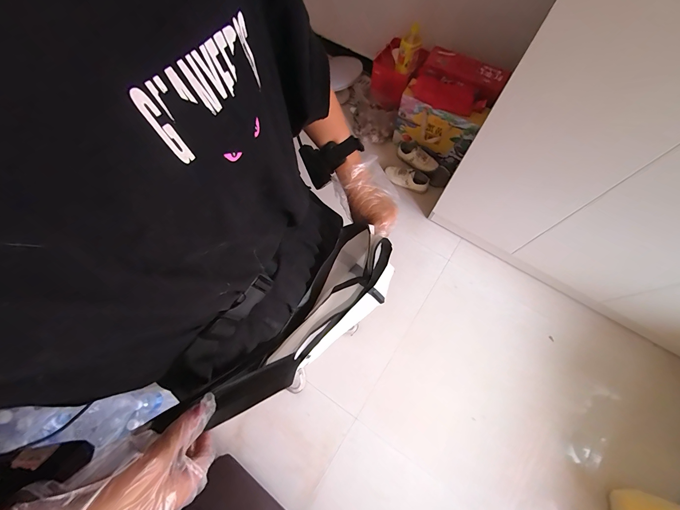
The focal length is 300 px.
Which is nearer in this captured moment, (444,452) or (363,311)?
(363,311)

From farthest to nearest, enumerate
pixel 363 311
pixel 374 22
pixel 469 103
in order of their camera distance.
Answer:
pixel 374 22
pixel 469 103
pixel 363 311

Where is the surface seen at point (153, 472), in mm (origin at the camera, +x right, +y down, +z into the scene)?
(-152, 176, 244)

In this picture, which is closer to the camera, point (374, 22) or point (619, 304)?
point (619, 304)

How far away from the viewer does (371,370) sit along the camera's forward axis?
3.870ft

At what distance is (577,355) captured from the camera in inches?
46.86

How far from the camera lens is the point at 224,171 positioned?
20.0cm

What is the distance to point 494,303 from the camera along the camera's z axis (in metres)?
1.255

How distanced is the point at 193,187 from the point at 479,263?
131.3cm

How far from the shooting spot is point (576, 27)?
1.761ft

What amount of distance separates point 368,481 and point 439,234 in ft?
3.277

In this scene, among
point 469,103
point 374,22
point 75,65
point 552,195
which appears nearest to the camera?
point 75,65

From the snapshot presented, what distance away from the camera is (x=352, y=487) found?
1054 mm

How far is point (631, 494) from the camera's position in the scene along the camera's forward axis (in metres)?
0.941

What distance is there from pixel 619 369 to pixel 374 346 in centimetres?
93.0

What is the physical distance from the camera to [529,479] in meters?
1.103

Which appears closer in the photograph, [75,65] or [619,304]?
[75,65]

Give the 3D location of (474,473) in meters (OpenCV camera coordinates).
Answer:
(0.480, 0.782, 1.078)

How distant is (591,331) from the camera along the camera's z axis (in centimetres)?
118.0

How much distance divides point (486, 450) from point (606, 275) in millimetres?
757

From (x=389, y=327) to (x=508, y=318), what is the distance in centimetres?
48.7

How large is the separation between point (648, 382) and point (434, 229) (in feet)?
3.115

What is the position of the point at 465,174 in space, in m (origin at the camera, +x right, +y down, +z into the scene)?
(0.453, -0.289, 1.088)
